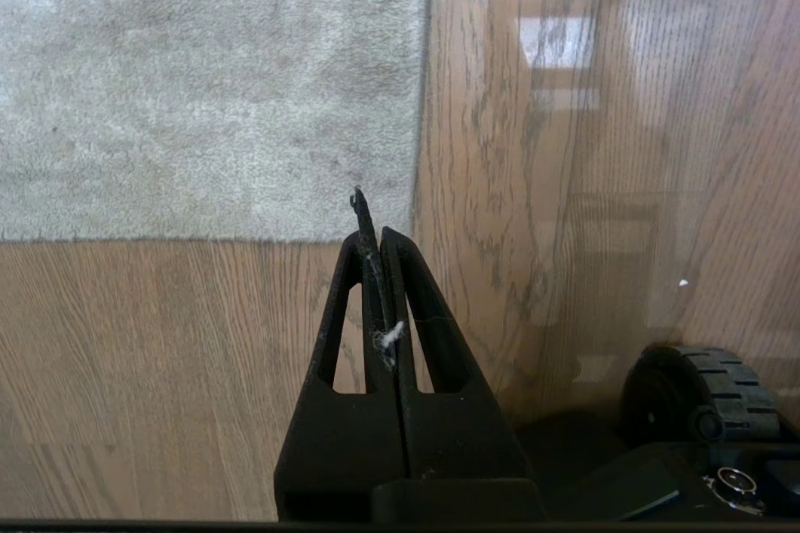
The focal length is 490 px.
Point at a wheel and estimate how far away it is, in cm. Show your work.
Position in the image: (695, 398)
Edge pixels: (621, 397), (766, 390)
Apparent size = √((766 − 621)² + (397 − 390)²) = 145 px
Real size ≈ 13.6 cm
Distance = focal length × real size ÷ apparent size = 490 × 13.6 ÷ 145 = 46.0 cm
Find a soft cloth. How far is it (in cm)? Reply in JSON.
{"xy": [75, 113], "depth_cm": 44.6}
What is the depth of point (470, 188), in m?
0.471
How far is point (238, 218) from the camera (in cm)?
47.3
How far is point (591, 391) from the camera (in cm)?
56.2
